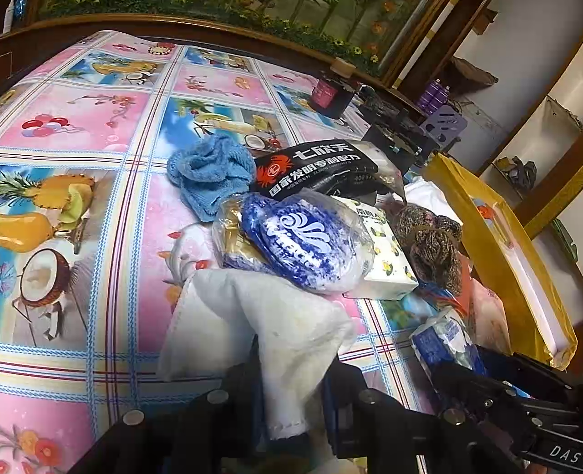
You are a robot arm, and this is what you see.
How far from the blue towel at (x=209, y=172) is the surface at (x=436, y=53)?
~176.7 centimetres
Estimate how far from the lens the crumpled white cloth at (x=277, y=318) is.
It's 10.3 centimetres away.
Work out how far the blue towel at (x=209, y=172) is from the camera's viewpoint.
About 14.6 centimetres.
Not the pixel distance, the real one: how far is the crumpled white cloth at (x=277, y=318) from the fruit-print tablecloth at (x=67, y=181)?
Estimated: 16.3 centimetres.
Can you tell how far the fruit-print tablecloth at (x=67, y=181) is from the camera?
Close to 13.8 centimetres.
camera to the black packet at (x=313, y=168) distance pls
Its depth is about 18.4 centimetres.
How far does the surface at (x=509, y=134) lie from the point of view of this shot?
Depth: 100.4 centimetres.
